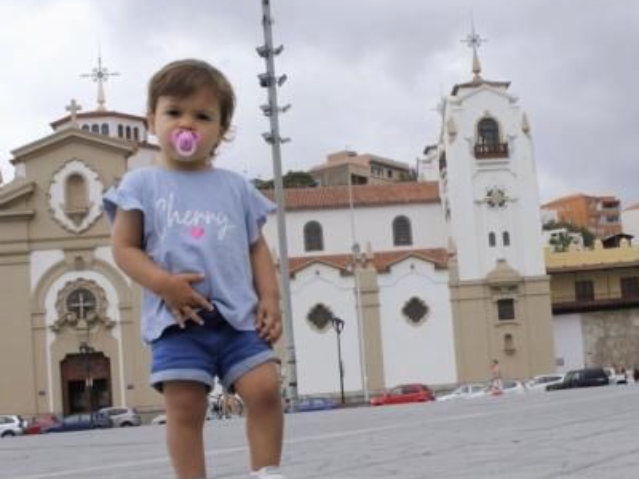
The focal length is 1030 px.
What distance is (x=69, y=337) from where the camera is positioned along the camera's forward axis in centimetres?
4357

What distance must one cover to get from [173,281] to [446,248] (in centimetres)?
4521

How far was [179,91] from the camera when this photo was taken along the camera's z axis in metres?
3.28

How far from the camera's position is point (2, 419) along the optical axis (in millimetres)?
40813

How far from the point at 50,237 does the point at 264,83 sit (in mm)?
21068

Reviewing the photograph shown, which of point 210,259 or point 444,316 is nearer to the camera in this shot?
point 210,259

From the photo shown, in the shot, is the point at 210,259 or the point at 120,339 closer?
the point at 210,259

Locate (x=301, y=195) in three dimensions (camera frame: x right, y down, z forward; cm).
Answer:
(-84, -209, 5046)

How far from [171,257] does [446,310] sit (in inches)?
1659

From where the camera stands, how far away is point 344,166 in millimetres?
75653

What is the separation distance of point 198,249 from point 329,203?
153 ft

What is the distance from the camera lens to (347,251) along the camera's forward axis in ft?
160

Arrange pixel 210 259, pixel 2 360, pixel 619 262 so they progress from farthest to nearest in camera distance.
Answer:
pixel 619 262 > pixel 2 360 > pixel 210 259

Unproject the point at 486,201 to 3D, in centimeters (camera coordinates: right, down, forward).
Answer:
(749, -167, 4593)

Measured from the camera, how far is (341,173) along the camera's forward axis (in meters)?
74.9

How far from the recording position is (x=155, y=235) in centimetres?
317

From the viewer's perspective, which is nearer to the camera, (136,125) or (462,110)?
(462,110)

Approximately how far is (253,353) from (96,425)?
122 ft

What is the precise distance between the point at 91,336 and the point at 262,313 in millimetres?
41451

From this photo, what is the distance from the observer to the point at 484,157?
46.2m

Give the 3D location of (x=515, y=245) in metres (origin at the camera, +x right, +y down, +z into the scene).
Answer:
(8.76, 0.24, 45.61)

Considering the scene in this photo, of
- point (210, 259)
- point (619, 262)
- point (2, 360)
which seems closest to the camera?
point (210, 259)

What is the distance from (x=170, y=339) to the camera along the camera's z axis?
3051mm
